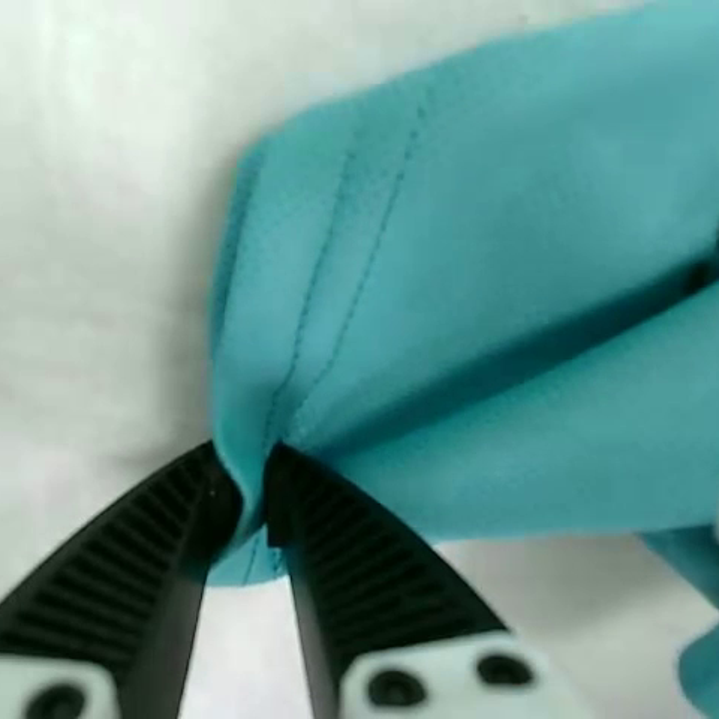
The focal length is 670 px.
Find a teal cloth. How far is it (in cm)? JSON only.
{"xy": [483, 303], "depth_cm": 10.1}
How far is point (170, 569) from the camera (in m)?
0.094
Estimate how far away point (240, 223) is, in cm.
9.4
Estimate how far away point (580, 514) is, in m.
0.107
